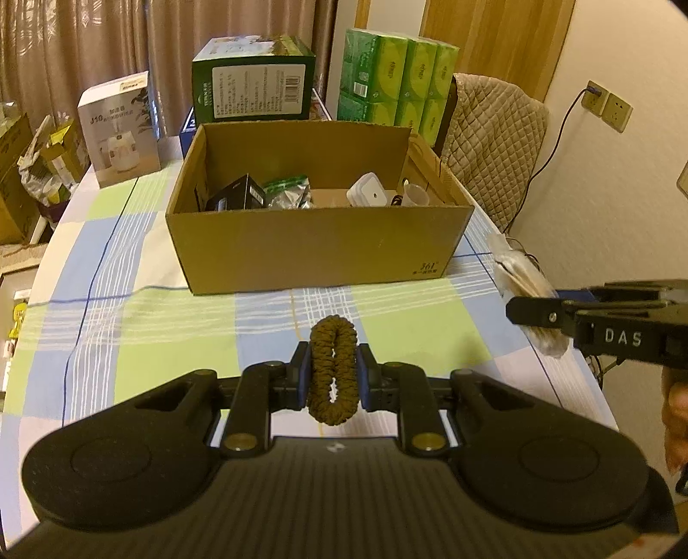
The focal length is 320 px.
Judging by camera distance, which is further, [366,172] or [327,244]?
[366,172]

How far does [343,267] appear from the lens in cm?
37.7

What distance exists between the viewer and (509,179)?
2.931 ft

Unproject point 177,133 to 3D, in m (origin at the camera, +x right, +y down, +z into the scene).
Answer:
(-0.798, -0.704, 1.370)

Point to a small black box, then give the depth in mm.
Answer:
(234, 194), 395 mm

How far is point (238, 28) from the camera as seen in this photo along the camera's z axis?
3.549ft

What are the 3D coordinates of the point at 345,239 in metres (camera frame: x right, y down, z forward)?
(0.010, -0.035, 0.341)

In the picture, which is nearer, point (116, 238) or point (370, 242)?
point (370, 242)

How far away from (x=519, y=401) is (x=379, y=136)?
474mm

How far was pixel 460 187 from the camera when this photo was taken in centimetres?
36.5

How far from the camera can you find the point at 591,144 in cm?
64.8

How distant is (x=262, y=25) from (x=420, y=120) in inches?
39.87

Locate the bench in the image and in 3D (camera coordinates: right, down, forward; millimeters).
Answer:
(129, 336), at (-243, 74, 317)

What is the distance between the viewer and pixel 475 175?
2.821 feet

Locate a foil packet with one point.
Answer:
(288, 194)

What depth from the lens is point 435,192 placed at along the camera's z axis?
421 millimetres

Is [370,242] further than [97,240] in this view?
No

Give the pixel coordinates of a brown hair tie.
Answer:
[332, 370]

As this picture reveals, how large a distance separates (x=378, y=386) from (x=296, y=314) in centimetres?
28.0

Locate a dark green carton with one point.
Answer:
[254,82]

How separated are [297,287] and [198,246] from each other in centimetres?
13.4

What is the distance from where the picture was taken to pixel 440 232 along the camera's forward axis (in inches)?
14.26

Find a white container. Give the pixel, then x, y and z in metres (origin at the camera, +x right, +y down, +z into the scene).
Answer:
(366, 191), at (0.045, -0.120, 0.465)
